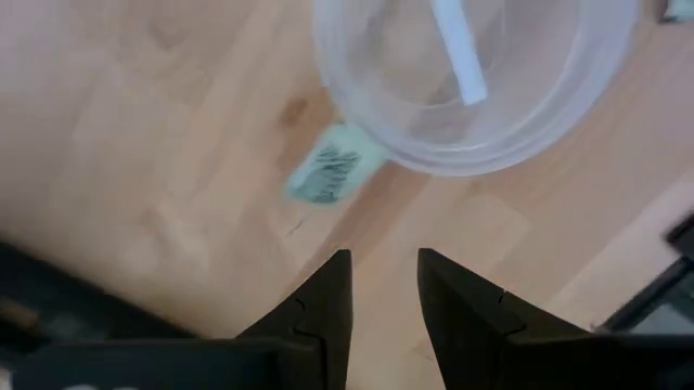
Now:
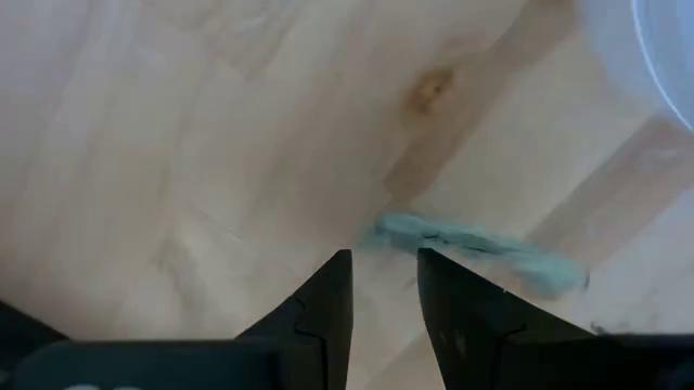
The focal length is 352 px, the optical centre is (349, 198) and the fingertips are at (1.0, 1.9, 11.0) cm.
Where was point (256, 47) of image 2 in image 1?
[196, 90]
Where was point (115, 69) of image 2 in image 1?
[113, 105]
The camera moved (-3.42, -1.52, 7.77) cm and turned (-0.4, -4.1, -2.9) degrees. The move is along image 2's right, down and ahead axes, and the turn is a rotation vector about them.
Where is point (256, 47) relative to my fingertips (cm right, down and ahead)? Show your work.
Match in image 1: (196, 90)
Lens distortion: small
Without the rotation = (196, 90) rotated by (0.4, 4.1, 2.9) degrees = (230, 83)
Shift in y = 83 - 47 = 36 px
Pixels from centre = 83 - 198 = -115 px
Depth = (focal length * move down - pixels from centre * move ahead) / shift = (352 * (-1.52) - (-115) * 7.77) / 36 = (-535.04 - (-893.55)) / 36 = 358.51 / 36 = 10.0 cm
Right of the camera = (x - centre x) * depth / focal length = (256 - 349) * 10.0 / 352 = -2.6 cm
Down from the camera = (y - centre y) * depth / focal length = (47 - 198) * 10.0 / 352 = -4.3 cm
Offset = (right, down, depth) - fingertips = (-2.6, -4.3, 10.0) - (1.0, 1.9, 11.0) = (-3.6, -6.2, -1.0) cm
Between the fingers? no
